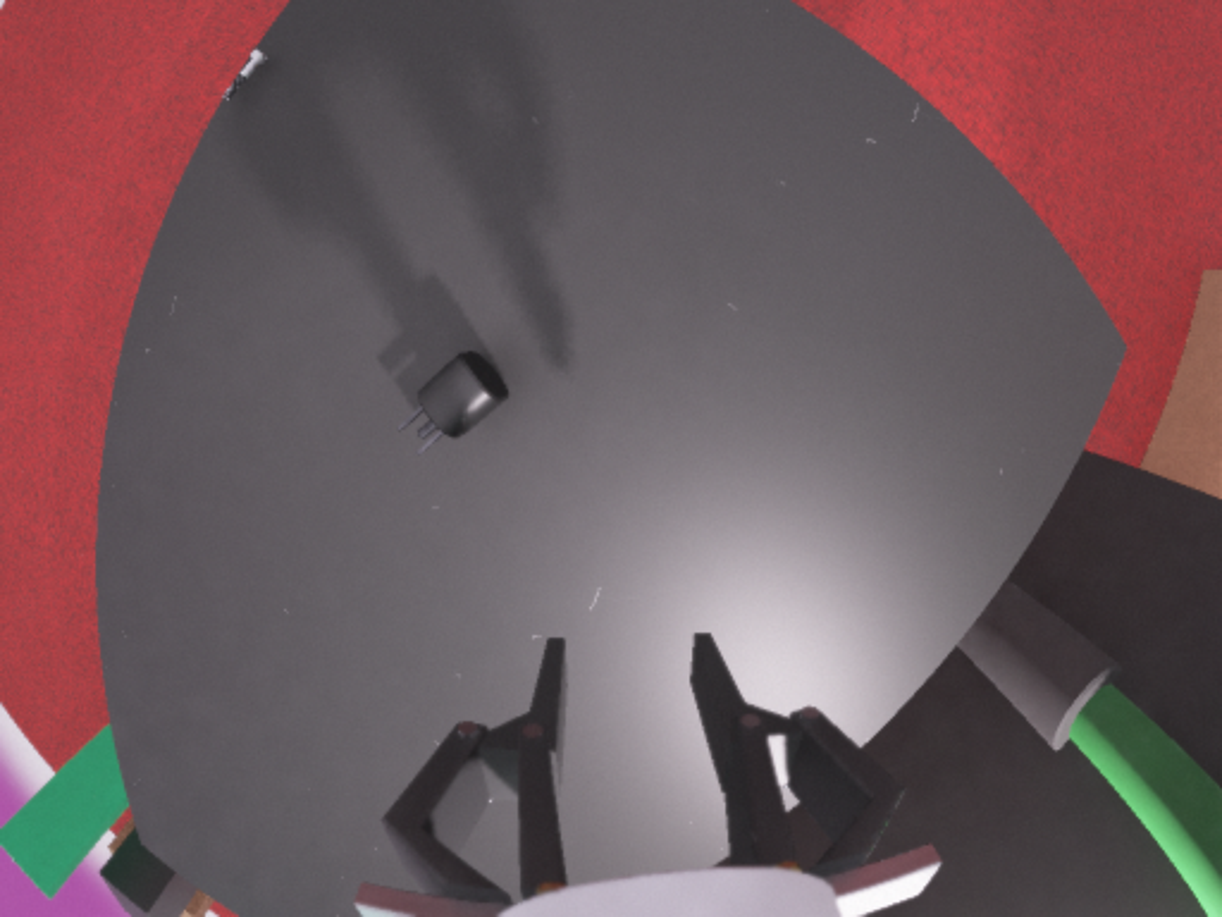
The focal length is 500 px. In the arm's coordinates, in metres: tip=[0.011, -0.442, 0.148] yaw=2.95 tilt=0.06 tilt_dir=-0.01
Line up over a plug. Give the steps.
Plug: at (459, 397)
Spot straight below the gripper: (627, 555)
Gap right in the picture ≈ -0.063 m
Gap up in the picture ≈ 0.075 m
Picture right, in the arm's axes = (cos(yaw), sin(yaw)) = (cos(2.95), sin(2.95)) = (-0.982, 0.190)
Picture up, in the arm's axes = (-sin(yaw), cos(yaw)) = (-0.190, -0.982)
Move = gap right · picture right + gap up · picture up = -0.063 · (-0.982, 0.190) + 0.075 · (-0.190, -0.982) = (0.048, -0.086) m
Target = tip + move = (0.011, -0.442) + (0.048, -0.086) = (0.059, -0.528) m
Distance to move = √(0.048² + (-0.086)²) = 0.098 m
Already lined up (within 0.02 m)? 0.098 ≥ 0.02, so no
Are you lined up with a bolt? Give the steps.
Bolt: at (247, 72)
Spot straight below the gripper: (627, 555)
Gap right in the picture ≈ -0.206 m
Gap up in the picture ≈ 0.263 m
Picture right, in the arm's axes = (cos(yaw), sin(yaw)) = (cos(2.95), sin(2.95)) = (-0.982, 0.190)
Picture up, in the arm's axes = (-sin(yaw), cos(yaw)) = (-0.190, -0.982)
Move = gap right · picture right + gap up · picture up = -0.206 · (-0.982, 0.190) + 0.263 · (-0.190, -0.982) = (0.152, -0.297) m
Target = tip + move = (0.011, -0.442) + (0.152, -0.297) = (0.163, -0.739) m
Distance to move = √(0.152² + (-0.297)²) = 0.334 m
Lined up (within 0.02 m)? 0.334 ≥ 0.02, so no
